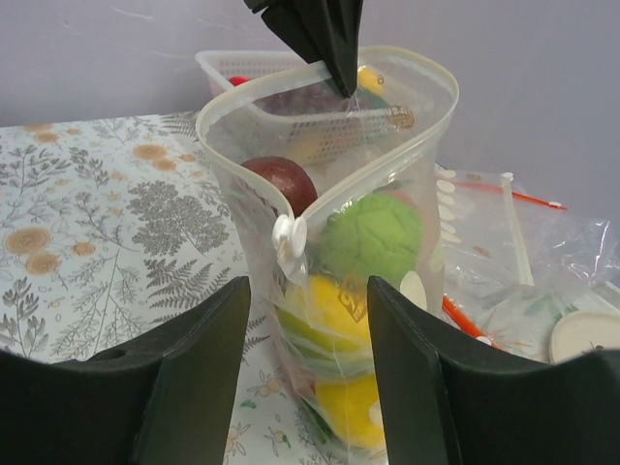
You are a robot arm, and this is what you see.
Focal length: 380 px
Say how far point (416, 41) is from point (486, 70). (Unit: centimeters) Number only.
16.0
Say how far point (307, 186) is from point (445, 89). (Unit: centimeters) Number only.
10.8
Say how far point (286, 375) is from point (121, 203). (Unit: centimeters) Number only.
29.3
